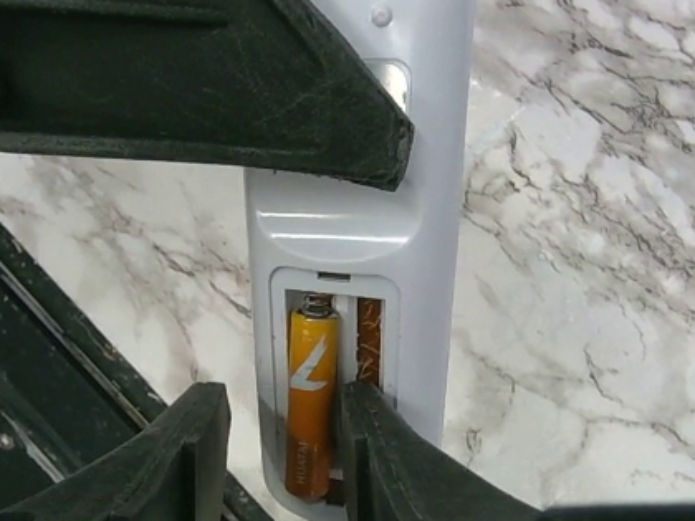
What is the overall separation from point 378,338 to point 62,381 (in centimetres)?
32.9

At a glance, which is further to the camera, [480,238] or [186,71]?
[480,238]

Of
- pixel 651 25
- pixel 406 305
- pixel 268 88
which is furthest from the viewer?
pixel 651 25

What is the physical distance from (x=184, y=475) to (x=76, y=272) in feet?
1.063

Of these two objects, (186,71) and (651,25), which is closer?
(186,71)

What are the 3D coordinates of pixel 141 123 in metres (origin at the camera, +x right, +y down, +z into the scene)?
(-0.036, -0.024, 0.114)

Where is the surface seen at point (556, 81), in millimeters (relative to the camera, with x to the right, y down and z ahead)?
(98, -84, 318)

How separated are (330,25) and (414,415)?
80mm

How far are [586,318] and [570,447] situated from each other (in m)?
0.067

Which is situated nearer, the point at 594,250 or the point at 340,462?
the point at 340,462

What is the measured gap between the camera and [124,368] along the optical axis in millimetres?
389

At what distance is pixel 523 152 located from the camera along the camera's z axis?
324mm

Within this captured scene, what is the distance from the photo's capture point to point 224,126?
0.369 ft

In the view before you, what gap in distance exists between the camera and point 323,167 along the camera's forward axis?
4.43 inches

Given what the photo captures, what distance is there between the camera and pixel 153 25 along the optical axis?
109 mm

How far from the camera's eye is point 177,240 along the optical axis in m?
0.370

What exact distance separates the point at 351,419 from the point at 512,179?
23.8 cm

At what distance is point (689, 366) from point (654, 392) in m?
0.020

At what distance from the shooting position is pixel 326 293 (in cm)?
13.3

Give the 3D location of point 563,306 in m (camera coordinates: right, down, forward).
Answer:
(0.106, 0.023, 0.326)

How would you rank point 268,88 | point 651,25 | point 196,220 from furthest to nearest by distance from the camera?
point 196,220 > point 651,25 > point 268,88

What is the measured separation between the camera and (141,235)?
375 millimetres

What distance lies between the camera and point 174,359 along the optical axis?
378 millimetres
